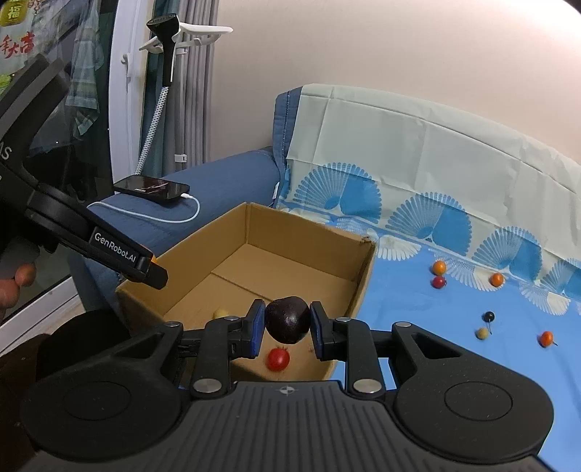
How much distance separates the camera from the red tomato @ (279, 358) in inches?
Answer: 13.3
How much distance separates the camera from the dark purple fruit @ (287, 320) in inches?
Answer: 5.0
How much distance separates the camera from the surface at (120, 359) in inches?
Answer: 2.4
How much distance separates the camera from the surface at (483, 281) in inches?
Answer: 23.9
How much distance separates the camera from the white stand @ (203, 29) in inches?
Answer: 24.2
